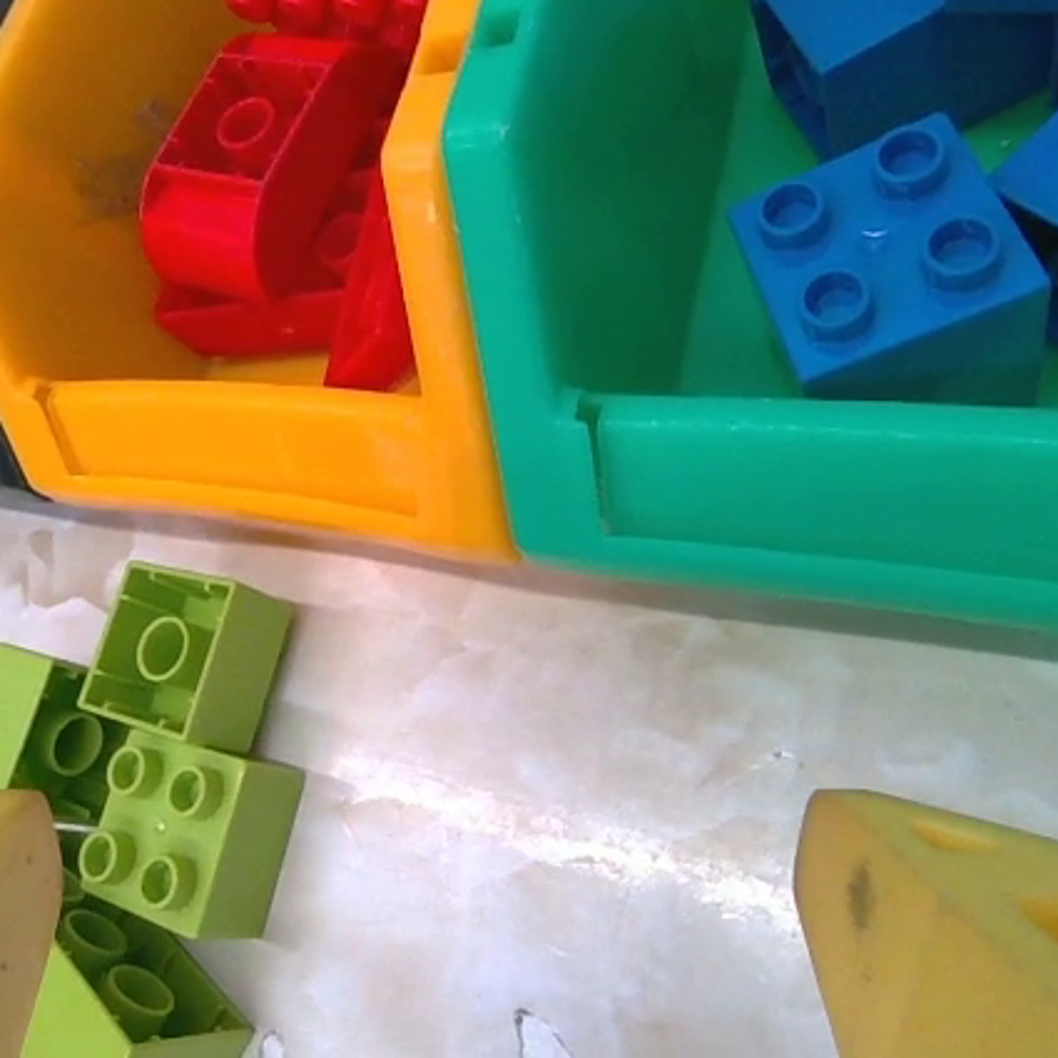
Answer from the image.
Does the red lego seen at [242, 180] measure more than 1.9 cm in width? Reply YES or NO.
YES
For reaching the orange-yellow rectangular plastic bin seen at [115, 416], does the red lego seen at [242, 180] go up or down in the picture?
down
